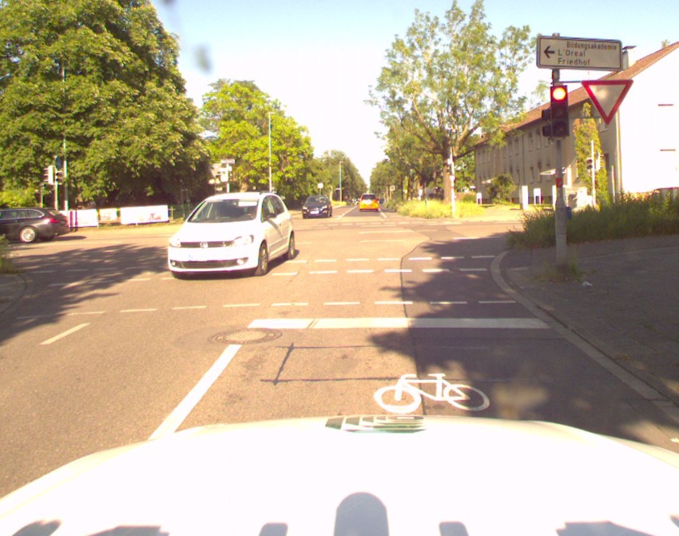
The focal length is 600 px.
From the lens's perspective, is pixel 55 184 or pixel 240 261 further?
pixel 55 184

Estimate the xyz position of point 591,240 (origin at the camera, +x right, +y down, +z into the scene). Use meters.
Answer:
(5.90, -0.65, 13.81)

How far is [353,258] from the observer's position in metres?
13.7

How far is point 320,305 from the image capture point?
8.11 metres

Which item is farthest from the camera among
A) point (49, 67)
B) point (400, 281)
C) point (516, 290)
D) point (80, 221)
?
point (49, 67)

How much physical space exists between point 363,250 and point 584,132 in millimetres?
22538

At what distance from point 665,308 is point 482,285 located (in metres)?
2.91

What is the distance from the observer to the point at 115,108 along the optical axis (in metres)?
30.6

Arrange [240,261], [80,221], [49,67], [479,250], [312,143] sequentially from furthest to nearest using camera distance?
[312,143]
[49,67]
[80,221]
[479,250]
[240,261]

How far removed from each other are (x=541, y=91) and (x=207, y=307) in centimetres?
3223

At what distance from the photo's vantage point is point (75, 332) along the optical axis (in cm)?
739

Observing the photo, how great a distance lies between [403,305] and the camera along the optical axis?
801 cm

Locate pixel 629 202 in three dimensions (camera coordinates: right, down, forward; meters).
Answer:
(7.21, -1.60, 14.57)

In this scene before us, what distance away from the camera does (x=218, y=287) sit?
1021 cm

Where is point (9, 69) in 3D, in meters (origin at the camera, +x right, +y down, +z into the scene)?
(-18.77, -11.19, 33.96)

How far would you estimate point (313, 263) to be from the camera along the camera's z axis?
13.0 metres

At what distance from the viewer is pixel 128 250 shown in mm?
19275

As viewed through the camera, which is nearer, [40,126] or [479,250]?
[479,250]

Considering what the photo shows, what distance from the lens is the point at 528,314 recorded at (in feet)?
24.1

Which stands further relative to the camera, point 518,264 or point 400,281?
point 518,264

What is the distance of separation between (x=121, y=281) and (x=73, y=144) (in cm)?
2144

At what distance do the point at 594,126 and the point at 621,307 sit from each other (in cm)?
3544

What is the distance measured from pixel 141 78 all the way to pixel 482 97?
19180 mm
